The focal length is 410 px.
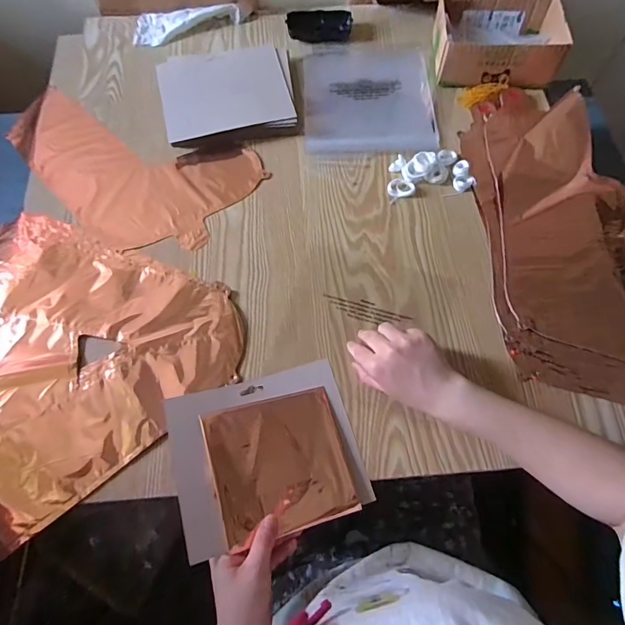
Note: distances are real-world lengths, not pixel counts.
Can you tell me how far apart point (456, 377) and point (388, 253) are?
0.201 meters

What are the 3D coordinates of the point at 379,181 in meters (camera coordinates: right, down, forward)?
(0.098, -0.192, 0.603)

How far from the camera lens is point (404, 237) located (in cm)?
56.6

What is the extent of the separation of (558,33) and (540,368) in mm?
520

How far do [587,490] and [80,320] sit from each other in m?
0.581

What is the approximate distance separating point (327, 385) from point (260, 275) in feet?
0.560

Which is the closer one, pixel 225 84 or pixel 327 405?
pixel 327 405

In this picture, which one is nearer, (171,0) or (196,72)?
(196,72)

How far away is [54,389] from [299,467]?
302 millimetres

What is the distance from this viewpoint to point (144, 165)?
2.037ft

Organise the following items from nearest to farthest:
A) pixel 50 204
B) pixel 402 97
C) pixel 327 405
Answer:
1. pixel 327 405
2. pixel 50 204
3. pixel 402 97

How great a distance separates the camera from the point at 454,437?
464mm

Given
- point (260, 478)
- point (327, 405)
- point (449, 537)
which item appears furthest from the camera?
point (449, 537)

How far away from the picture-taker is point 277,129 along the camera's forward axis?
2.062 ft

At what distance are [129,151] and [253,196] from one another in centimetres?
21.4

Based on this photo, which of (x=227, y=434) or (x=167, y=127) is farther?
(x=167, y=127)

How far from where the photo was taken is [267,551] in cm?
39.2

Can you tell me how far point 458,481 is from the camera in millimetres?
565

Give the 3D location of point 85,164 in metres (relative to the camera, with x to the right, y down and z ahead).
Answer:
(-0.347, -0.226, 0.630)

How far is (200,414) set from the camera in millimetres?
449

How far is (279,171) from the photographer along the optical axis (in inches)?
23.94

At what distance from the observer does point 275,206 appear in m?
0.587

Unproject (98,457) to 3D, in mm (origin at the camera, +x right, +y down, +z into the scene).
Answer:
(-236, 161, 457)
